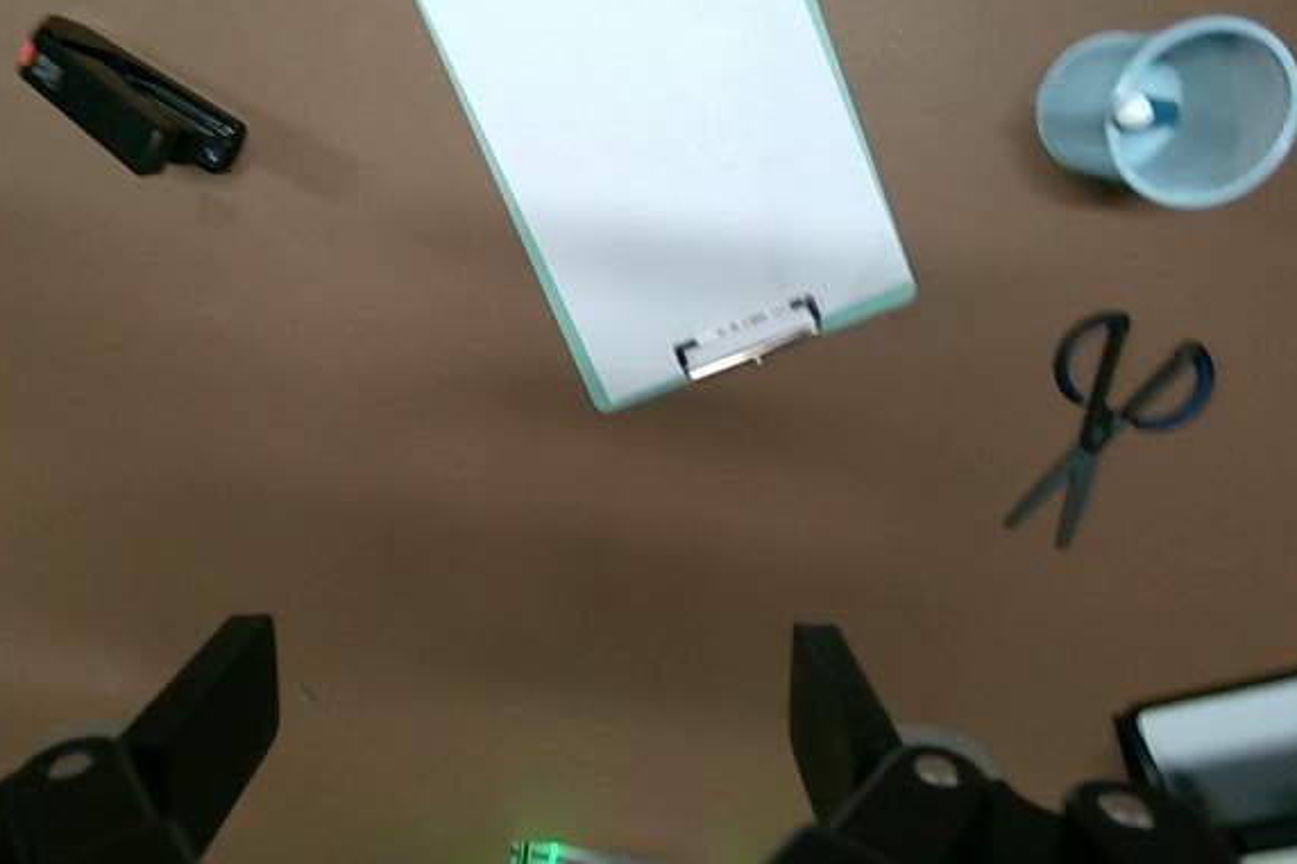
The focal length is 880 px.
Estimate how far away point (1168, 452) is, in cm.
56.5
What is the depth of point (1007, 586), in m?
0.60
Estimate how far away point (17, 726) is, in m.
0.71
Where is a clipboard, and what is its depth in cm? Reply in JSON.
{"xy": [631, 37], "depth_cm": 53.2}
